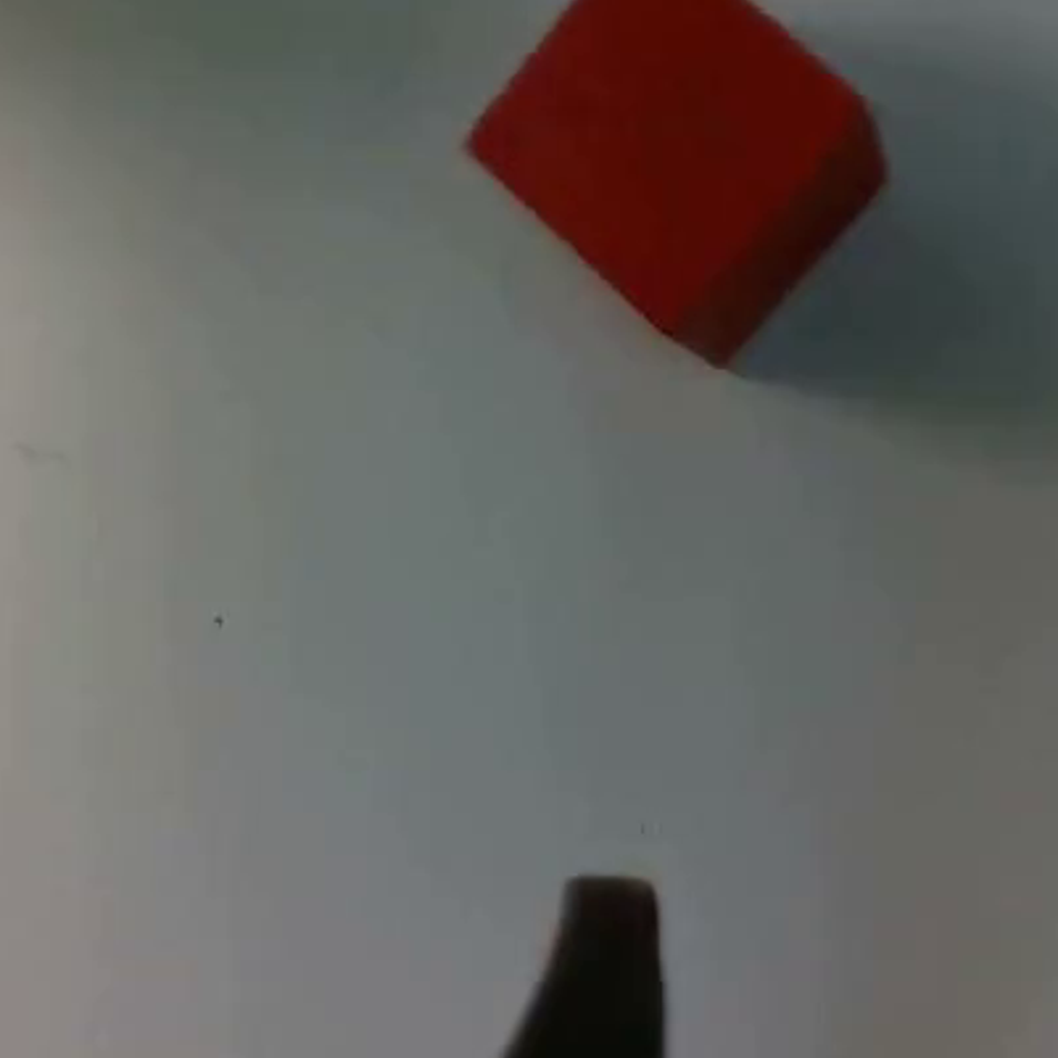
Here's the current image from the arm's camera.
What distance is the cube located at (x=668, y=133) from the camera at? I'd estimate 26.1 centimeters.
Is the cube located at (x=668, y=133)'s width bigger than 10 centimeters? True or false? False.
